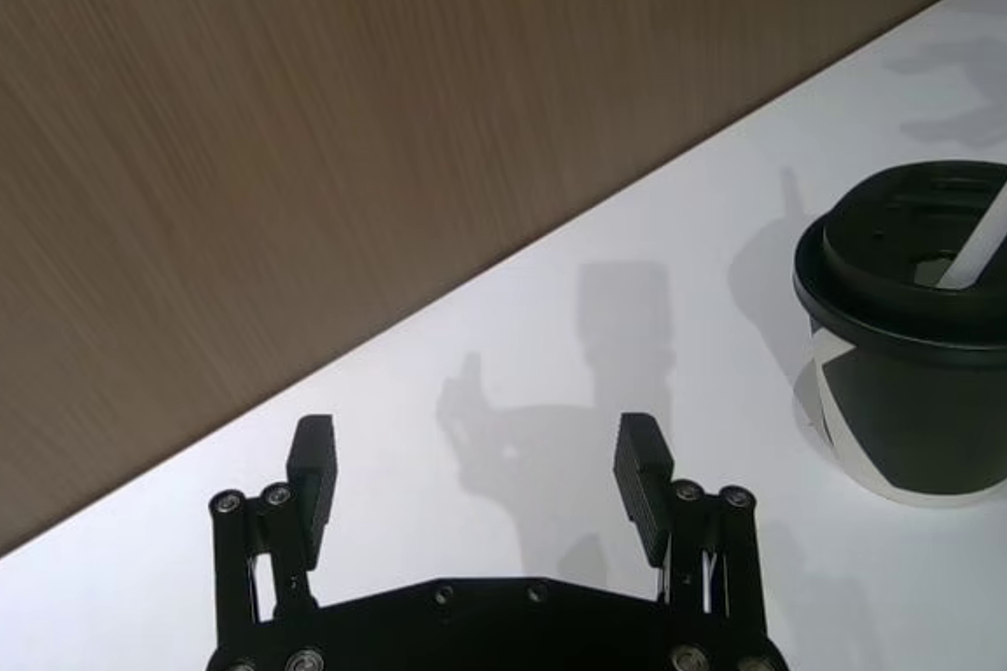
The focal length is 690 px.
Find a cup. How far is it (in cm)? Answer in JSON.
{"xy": [913, 357], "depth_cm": 20.1}
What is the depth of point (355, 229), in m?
0.41
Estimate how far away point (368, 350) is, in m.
0.45
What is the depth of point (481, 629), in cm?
10.0
